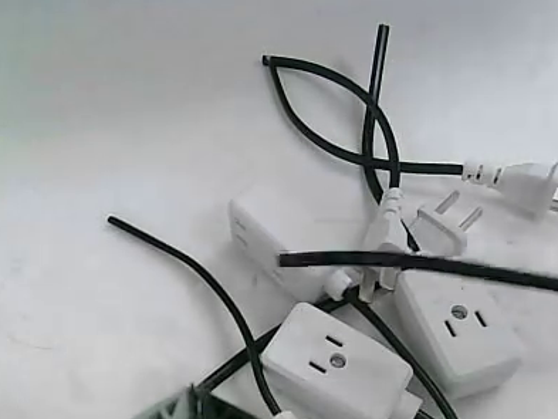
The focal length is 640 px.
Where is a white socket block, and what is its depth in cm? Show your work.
Location: (459, 333)
Edges: (418, 272), (495, 387)
Size in the image = sqrt((495 - 418)**2 + (387 - 272)**2) = 138 px
Actual size ~ 4.4 cm
Distance = focal length * actual size / size in the image = 640 * 4.4 / 138 = 20.4 cm
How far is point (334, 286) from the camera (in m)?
0.23
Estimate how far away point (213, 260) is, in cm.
24.6
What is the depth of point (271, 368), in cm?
21.5
